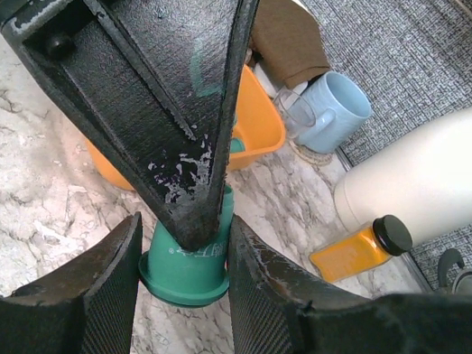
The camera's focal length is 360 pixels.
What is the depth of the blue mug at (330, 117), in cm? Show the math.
Real size ~ 9.4 cm
Opposite edges: (304, 91), (349, 136)
Size in pixels = sqrt((349 - 304)**2 + (136 - 91)**2) = 64 px
Depth = focal length * real size / size in pixels = 360 * 9.4 / 64 = 52.9 cm
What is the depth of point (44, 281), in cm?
8.1
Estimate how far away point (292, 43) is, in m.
0.52
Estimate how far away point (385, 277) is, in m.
0.49
